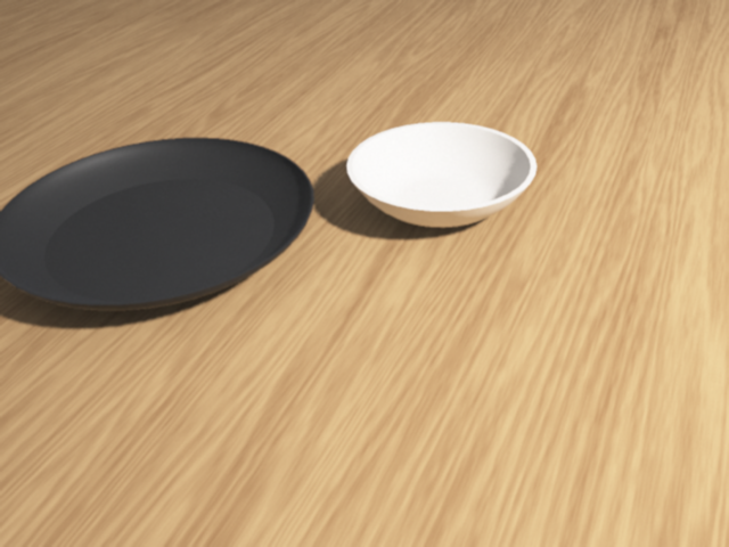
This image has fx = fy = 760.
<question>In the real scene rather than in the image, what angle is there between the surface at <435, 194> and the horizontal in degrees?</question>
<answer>0 deg</answer>
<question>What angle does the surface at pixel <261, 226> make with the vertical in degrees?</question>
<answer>90 deg</answer>
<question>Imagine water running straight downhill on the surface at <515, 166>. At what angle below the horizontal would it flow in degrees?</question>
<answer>54 deg</answer>
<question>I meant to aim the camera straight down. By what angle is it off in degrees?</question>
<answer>54 deg</answer>
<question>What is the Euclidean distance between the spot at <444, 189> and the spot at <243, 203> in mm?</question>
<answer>126 mm</answer>
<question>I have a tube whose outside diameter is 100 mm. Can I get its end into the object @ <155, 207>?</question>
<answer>Yes</answer>
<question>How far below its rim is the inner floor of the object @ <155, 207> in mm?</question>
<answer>18 mm</answer>
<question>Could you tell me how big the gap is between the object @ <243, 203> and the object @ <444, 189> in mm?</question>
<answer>22 mm</answer>
